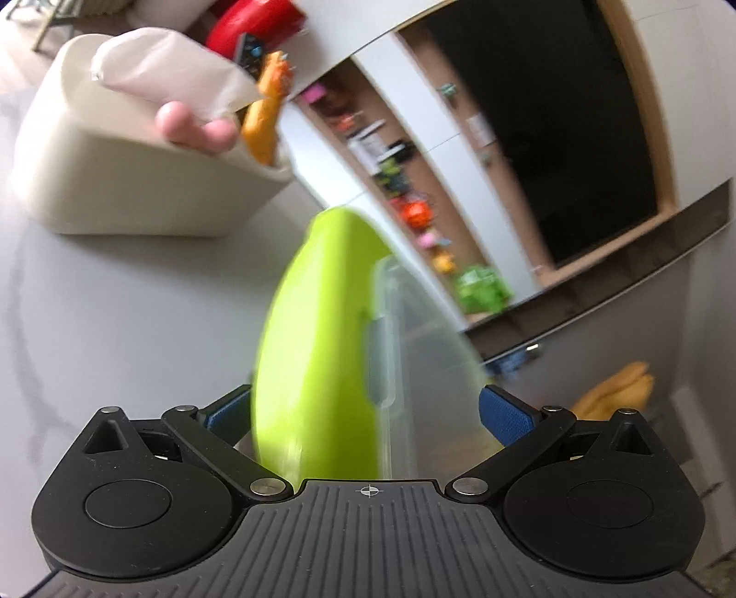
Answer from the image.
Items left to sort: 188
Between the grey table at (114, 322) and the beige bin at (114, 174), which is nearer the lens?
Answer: The beige bin
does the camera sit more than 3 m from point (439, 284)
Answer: No
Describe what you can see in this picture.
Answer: A black gripper with blue pads is around a bright lime-green object with a clear part, above a pale grey surface with a beige bin of items, while shelves of colourful things and a large dark panel are in the background.
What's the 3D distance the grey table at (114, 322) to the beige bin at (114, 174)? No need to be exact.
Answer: 0.1 m
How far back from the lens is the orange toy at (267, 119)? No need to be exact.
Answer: 0.3 m
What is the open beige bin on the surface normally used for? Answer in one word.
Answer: Storage
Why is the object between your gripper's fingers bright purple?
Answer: It isn't purple; it is lime green with a clear part.
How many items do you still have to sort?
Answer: 188 items
